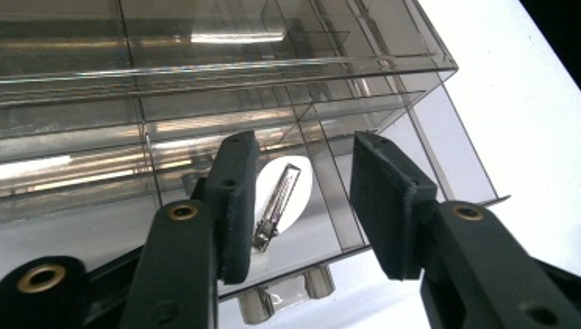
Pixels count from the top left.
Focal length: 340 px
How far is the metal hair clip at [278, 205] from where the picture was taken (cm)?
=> 14.4 centimetres.
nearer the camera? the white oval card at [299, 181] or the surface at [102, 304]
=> The surface at [102, 304].
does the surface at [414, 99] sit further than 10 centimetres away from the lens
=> Yes.
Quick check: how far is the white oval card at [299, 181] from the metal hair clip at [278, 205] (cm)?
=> 1.4 centimetres.
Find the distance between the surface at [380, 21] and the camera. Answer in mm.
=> 200 millimetres.
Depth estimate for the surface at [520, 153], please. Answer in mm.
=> 339 millimetres.
